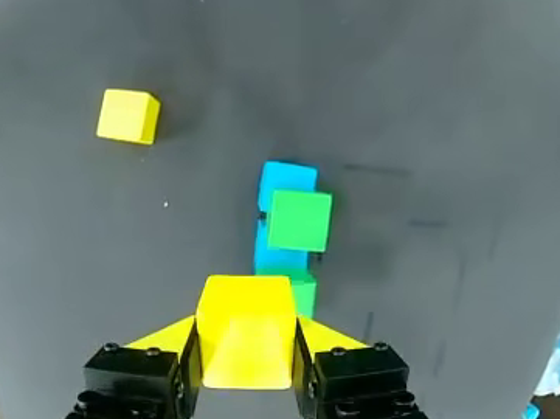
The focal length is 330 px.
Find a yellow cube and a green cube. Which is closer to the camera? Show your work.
Yellow cube: at (248, 331), depth ≈ 9.3 cm
Green cube: at (300, 221), depth ≈ 16.5 cm
Comparison: 9.3 < 16.5
Closer: yellow cube
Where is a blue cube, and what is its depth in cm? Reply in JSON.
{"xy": [287, 179], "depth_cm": 19.1}
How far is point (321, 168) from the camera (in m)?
0.222
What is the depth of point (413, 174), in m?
0.224
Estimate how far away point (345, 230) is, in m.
0.227
